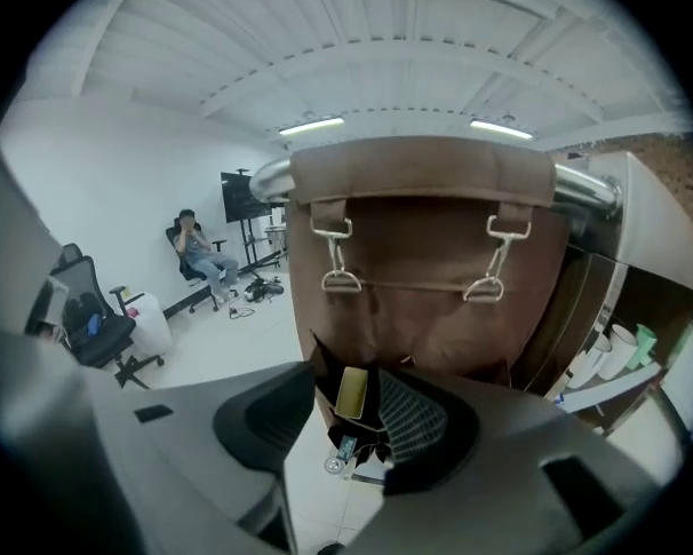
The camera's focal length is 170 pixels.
deeper of the point at (279, 278) and the point at (498, 219): point at (279, 278)
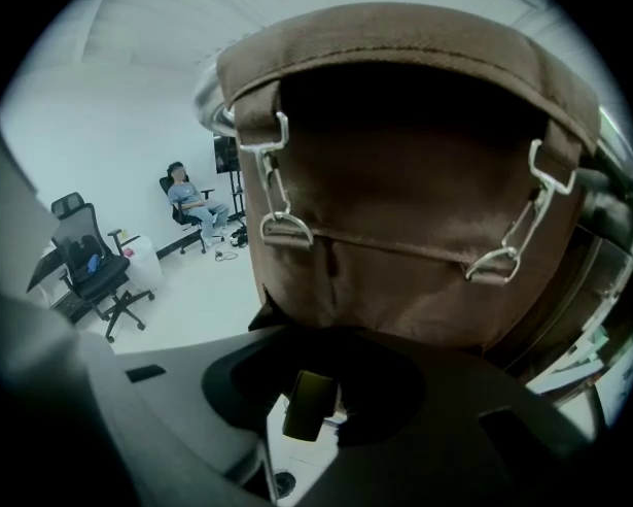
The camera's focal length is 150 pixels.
deeper of the point at (361, 178) and the point at (351, 283): point at (351, 283)
